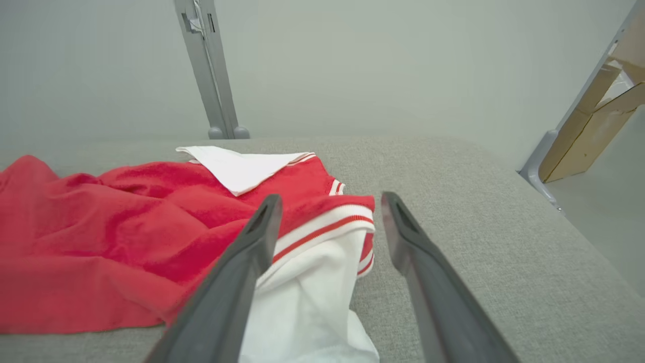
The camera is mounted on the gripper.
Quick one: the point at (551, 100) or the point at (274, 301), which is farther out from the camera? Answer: the point at (551, 100)
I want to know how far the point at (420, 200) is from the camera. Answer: 29.2 centimetres
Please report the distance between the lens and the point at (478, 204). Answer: 29.5 centimetres
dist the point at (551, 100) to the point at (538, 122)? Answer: 7.1 centimetres
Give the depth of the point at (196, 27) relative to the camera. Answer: 51.4 centimetres
